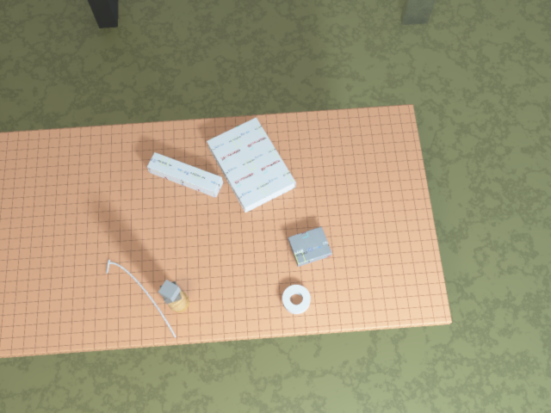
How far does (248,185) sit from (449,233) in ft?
3.910

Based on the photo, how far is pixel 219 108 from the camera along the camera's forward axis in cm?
274.3

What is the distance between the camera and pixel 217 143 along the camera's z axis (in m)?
1.668

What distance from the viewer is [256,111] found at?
2736 millimetres

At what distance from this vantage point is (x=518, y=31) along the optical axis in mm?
2880

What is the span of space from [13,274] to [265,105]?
57.35 inches

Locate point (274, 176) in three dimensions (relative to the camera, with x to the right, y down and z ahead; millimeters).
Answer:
(-3, -77, 1630)

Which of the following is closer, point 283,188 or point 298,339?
point 283,188

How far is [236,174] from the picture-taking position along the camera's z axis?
163.4 centimetres

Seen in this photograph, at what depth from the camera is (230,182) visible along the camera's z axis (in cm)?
163.9

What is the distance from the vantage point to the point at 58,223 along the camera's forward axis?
162.3 cm

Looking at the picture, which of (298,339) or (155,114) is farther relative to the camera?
(155,114)

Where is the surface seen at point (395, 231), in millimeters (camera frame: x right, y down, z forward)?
(306, 62, 1608)

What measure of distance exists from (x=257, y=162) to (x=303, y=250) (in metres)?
0.266

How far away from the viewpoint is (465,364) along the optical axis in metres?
2.331

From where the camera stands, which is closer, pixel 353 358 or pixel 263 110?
pixel 353 358

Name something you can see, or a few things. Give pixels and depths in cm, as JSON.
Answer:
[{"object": "box", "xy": [185, 175], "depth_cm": 162.8}]

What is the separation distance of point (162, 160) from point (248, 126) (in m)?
0.245
